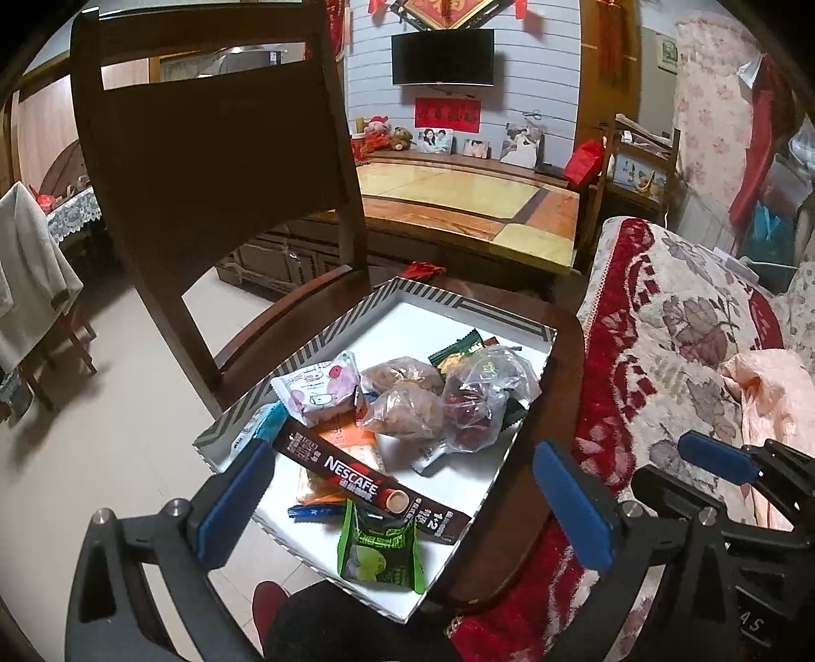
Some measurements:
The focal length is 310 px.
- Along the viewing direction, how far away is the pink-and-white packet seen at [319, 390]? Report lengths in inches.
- It's about 9.2 in away.
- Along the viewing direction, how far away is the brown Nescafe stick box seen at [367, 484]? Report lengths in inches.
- It's about 7.5 in away.
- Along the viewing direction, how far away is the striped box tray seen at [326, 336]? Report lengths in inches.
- It's about 13.3 in away.
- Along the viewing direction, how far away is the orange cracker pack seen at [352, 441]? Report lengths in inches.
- It's about 8.8 in away.
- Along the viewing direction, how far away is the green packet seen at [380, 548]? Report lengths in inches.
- It's about 6.4 in away.
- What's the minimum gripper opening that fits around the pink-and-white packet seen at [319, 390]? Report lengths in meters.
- 0.065 m or so.
